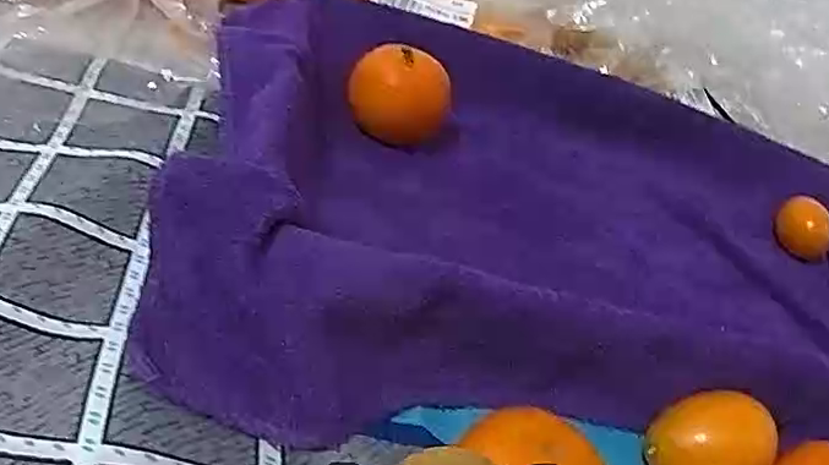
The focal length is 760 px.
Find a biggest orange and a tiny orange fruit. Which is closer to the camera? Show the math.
Biggest orange: pixel (517, 437), depth ≈ 16.9 cm
Tiny orange fruit: pixel (402, 88), depth ≈ 28.6 cm
Comparison: 16.9 < 28.6
Closer to the camera: biggest orange
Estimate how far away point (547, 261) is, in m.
0.276
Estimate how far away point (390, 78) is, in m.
0.285
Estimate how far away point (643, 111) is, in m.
0.382
